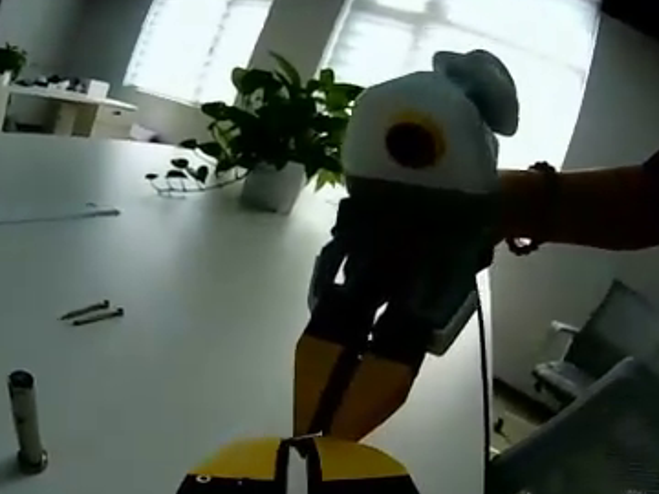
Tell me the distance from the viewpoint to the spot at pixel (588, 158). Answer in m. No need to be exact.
Approximately 2.0 metres.

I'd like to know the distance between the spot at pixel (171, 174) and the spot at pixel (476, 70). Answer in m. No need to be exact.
~0.6 metres

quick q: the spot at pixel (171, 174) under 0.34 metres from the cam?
No

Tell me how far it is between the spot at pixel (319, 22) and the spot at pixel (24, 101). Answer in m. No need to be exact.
approx 3.4 metres

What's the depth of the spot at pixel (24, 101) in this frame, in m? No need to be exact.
The spot at pixel (24, 101) sits about 3.2 metres away.

